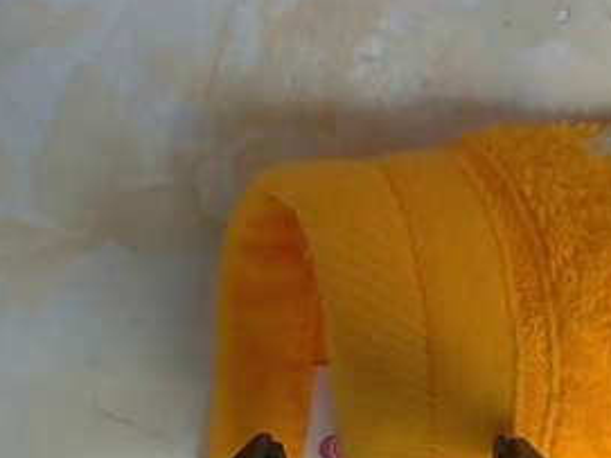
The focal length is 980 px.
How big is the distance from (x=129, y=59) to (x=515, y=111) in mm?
60

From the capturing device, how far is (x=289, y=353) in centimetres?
15.0

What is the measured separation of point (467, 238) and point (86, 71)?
55 millimetres

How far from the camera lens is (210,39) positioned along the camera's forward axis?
138 mm

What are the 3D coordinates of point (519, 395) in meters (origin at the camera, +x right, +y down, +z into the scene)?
(0.030, 0.024, 0.134)

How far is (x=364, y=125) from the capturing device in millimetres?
148

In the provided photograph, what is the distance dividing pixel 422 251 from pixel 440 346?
0.01 m

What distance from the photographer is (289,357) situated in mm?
150

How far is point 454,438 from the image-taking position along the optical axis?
0.14 m

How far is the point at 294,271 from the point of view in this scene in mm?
143

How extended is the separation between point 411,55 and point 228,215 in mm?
36

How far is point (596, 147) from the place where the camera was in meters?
0.14

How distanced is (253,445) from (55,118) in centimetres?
5.2

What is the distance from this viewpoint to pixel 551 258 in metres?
0.13

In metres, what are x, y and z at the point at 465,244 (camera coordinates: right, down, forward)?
(0.022, 0.002, 0.132)

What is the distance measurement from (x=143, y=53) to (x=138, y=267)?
0.03 meters

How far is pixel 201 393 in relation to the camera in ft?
0.50

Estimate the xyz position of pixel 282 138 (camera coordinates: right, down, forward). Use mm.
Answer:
(-3, -13, 145)
